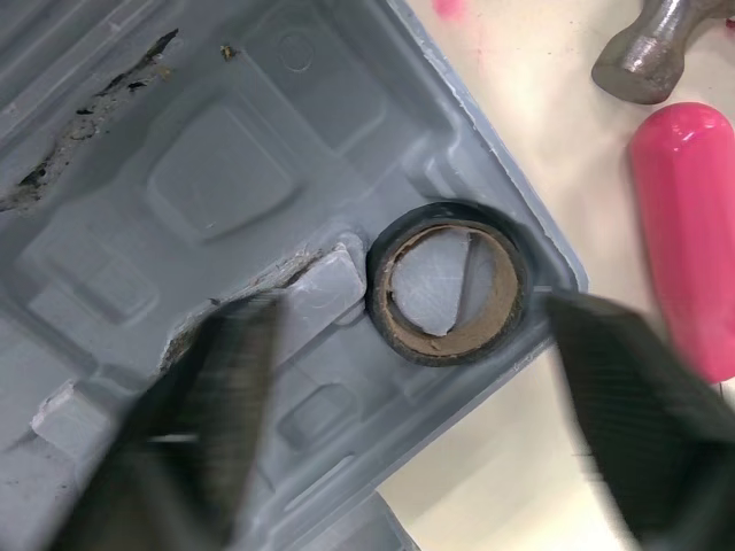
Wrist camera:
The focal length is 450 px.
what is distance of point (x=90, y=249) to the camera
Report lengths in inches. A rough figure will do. 4
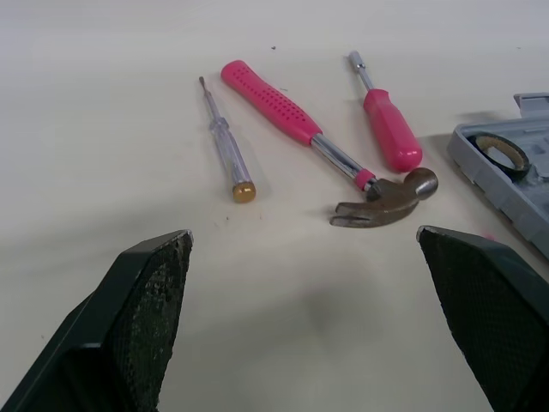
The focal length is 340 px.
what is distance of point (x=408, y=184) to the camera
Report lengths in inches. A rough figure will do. 8
